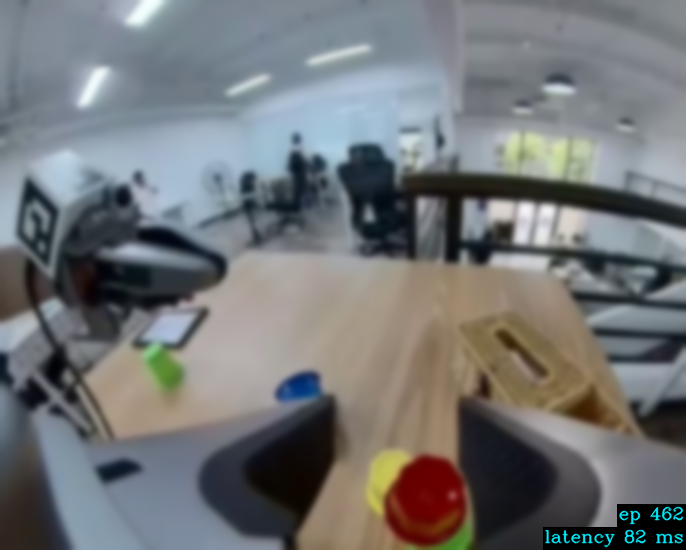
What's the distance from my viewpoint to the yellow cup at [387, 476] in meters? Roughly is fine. 0.2 m
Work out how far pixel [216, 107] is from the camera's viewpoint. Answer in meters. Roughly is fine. 5.2 m
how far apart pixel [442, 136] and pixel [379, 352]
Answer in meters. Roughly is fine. 4.9 m
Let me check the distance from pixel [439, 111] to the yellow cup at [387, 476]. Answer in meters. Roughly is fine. 5.7 m
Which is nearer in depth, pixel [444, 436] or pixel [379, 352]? Pixel [444, 436]
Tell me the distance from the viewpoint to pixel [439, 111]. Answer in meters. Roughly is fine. 4.2 m
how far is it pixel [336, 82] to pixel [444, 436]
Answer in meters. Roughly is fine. 6.2 m
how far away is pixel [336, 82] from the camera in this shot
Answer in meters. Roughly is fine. 4.6 m
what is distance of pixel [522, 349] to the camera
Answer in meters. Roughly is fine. 0.3 m
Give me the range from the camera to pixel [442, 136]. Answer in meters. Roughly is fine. 4.0 m
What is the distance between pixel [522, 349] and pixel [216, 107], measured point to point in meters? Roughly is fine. 7.5 m
